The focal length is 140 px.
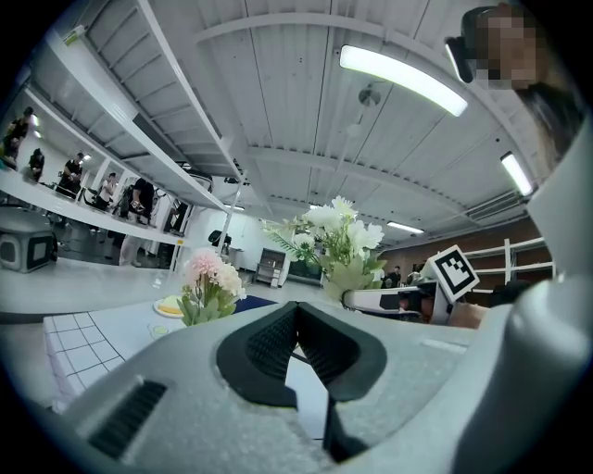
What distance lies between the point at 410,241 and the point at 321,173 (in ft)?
13.964

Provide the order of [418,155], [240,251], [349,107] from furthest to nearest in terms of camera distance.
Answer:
[240,251] → [418,155] → [349,107]

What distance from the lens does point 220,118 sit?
143.1 centimetres

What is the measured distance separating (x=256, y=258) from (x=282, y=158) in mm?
3459

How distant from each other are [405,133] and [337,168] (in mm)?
1155

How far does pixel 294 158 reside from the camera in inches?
87.70

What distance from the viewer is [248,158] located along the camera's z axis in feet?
8.055

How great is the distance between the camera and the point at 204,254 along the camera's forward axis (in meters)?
0.224

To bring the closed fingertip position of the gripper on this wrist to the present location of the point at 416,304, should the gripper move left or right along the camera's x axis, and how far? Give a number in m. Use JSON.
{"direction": "right", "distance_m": 0.139}

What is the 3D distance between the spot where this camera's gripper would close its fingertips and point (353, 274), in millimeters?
120

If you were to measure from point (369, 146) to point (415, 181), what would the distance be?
50.53 inches

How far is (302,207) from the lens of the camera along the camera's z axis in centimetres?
421.8

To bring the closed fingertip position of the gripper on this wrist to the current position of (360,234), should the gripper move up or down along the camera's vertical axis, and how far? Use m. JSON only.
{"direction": "up", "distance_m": 0.051}

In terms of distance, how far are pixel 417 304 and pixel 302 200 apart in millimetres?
4168

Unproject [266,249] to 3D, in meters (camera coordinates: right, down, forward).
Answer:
(-1.050, 0.550, 4.719)

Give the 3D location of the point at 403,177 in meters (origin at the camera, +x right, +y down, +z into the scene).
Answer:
(2.004, -1.061, 2.147)

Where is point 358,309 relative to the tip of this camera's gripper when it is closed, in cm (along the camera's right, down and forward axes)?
(7.5, 5.0, 5.7)

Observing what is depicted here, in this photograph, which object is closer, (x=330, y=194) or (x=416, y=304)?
(x=416, y=304)

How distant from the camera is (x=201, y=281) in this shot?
20.9 centimetres

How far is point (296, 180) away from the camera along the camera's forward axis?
3.150 metres

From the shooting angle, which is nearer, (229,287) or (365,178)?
(229,287)

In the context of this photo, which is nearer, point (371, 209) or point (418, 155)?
point (418, 155)

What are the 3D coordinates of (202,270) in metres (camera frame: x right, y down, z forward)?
(-0.161, 0.064, 0.208)

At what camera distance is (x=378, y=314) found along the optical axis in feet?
0.505

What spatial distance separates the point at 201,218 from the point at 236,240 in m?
3.434

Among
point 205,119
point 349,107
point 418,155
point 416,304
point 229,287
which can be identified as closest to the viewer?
point 416,304

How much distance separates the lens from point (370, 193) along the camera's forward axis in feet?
9.790
